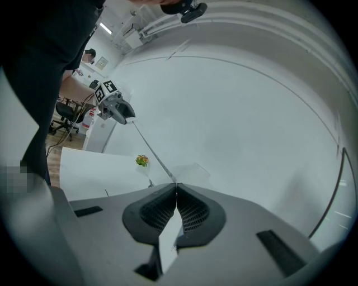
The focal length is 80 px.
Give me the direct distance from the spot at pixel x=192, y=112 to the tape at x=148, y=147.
They're about 0.491 meters apart.
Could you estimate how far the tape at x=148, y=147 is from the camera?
Roughly 0.745 meters from the viewpoint.
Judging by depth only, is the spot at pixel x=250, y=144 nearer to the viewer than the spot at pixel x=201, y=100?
yes
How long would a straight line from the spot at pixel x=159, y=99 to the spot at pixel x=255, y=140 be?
roughly 0.917 meters
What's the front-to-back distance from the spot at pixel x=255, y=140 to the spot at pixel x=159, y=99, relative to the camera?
Roughly 0.354 meters farther from the camera.
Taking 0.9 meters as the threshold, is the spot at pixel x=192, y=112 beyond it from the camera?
no
